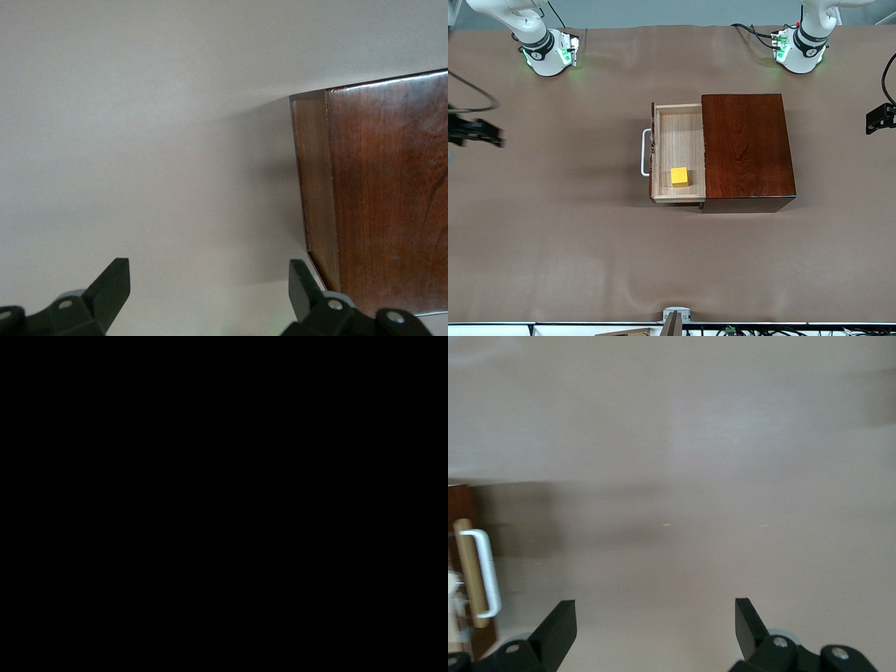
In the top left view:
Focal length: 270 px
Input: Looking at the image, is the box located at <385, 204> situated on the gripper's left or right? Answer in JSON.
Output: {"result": "right"}
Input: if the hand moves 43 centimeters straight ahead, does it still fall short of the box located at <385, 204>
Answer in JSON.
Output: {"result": false}
